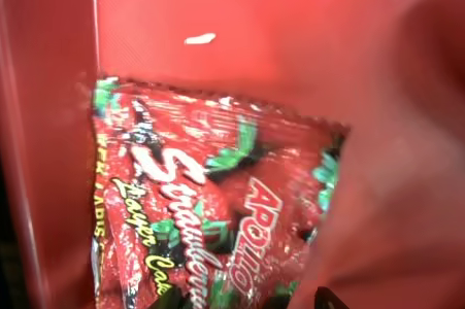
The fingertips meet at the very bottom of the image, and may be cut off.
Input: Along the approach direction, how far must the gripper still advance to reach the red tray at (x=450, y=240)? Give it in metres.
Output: Around 0.013m
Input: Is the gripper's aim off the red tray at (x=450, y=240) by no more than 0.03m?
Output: No
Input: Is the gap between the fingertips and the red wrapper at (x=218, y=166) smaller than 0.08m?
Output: Yes
